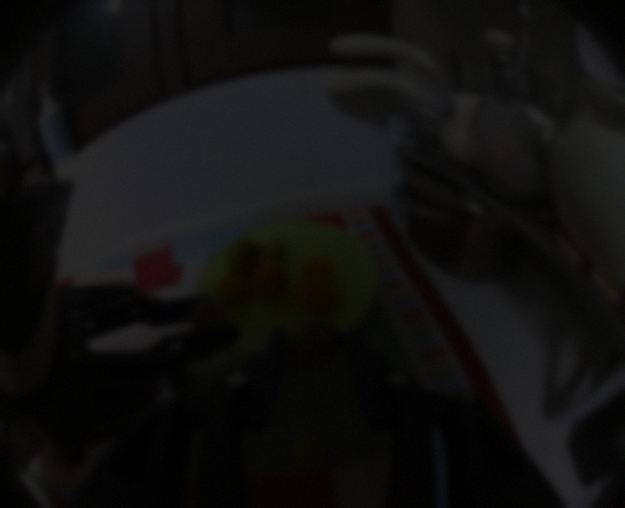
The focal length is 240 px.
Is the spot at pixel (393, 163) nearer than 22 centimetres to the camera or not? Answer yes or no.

no

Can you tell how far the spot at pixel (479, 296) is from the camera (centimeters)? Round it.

I'd estimate 24 centimetres.

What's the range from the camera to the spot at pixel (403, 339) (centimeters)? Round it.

Somewhere near 22 centimetres.

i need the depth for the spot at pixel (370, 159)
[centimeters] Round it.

It's about 36 centimetres away.

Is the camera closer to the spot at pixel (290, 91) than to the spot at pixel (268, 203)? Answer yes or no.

yes

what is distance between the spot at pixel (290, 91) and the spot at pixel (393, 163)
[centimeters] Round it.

I'd say 18 centimetres.

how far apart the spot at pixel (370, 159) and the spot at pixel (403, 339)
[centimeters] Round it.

That's roughly 28 centimetres.

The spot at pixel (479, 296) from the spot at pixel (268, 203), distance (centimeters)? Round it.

Somewhere around 33 centimetres.

